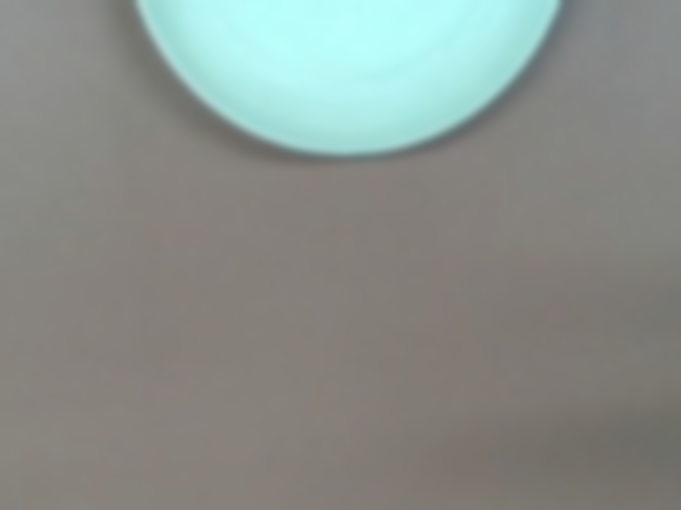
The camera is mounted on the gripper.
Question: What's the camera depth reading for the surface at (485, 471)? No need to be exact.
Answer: about 23 inches

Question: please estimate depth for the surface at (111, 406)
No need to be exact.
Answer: about 23 inches

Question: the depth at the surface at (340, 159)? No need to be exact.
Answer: about 22 inches

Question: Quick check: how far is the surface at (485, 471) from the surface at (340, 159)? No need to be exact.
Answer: about 8 inches

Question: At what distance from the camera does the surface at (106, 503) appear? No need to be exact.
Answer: about 23 inches

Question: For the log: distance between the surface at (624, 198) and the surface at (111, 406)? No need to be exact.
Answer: about 12 inches

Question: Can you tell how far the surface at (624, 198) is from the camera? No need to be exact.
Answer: about 22 inches

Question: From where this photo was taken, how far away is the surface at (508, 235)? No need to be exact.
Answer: about 22 inches

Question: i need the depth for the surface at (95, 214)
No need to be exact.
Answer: about 22 inches

